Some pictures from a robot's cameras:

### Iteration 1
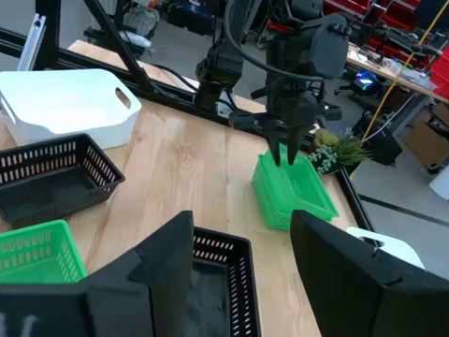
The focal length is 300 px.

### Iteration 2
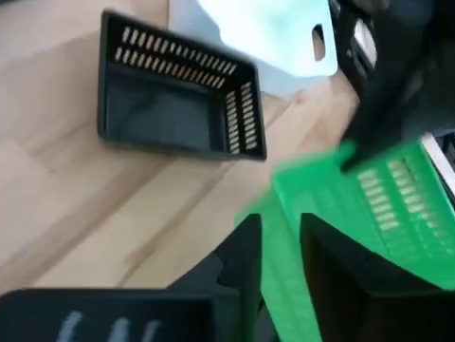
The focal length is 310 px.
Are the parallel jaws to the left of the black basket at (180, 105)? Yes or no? No.
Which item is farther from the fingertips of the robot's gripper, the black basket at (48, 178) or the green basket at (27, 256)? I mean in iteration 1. black basket
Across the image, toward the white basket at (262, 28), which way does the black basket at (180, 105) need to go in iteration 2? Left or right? right
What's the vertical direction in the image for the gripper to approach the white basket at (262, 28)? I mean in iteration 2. up
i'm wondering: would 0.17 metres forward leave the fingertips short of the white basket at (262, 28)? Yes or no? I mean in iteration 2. Yes.
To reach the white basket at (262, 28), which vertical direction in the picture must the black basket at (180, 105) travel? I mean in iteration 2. up
